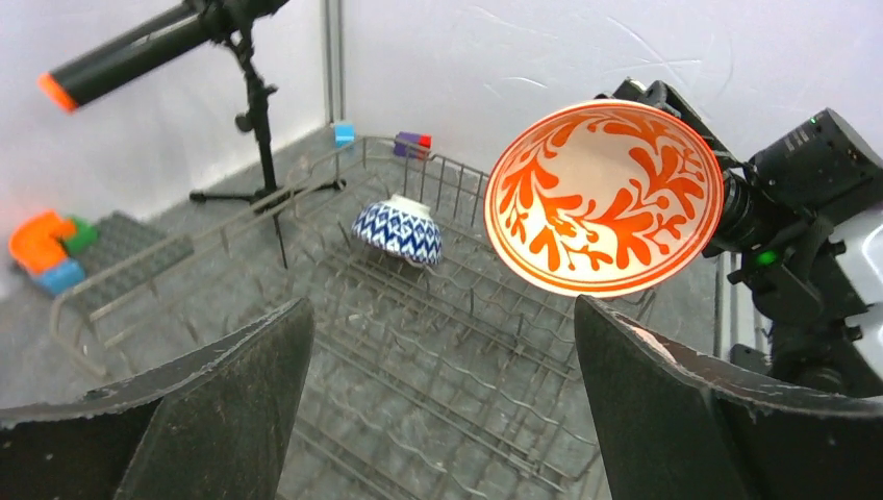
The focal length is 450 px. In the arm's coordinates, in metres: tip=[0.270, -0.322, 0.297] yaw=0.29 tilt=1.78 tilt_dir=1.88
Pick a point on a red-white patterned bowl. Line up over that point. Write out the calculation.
Red-white patterned bowl: pixel (605, 195)
Going straight down, the gripper lands: below the image
Offset right in the image ~ 0.095 m
Offset up in the image ~ 0.116 m
Image right, in the arm's axes = (cos(yaw), sin(yaw)) = (cos(0.29), sin(0.29)) = (0.958, 0.286)
Image up, in the arm's axes = (-sin(yaw), cos(yaw)) = (-0.286, 0.958)
Move = offset right * image right + offset up * image up = 0.095 * (0.958, 0.286) + 0.116 * (-0.286, 0.958) = (0.058, 0.138) m
New position = tip + move = (0.270, -0.322) + (0.058, 0.138) = (0.328, -0.184) m
Distance to move = sqrt(0.058**2 + 0.138**2) = 0.150 m
Lined up already (within 0.02 m)? 0.150 >= 0.02, so no
